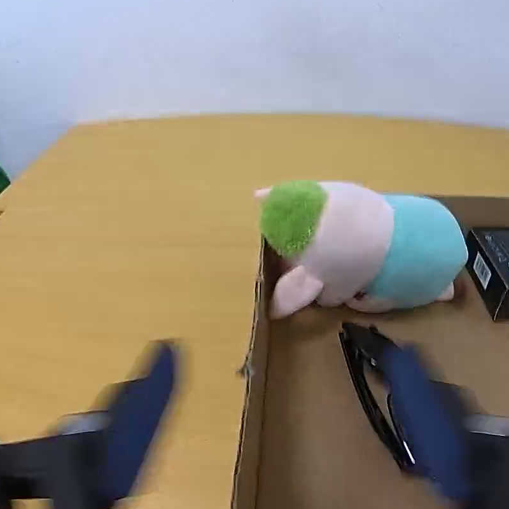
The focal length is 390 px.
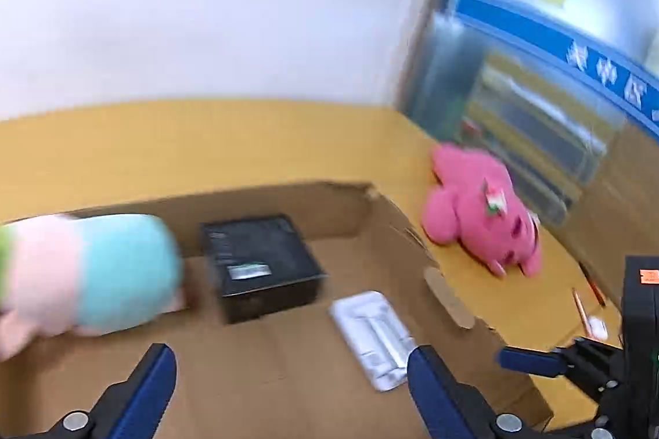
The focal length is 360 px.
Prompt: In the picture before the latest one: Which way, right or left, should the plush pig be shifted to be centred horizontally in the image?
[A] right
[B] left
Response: B

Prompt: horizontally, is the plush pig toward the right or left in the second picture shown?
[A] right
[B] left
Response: B

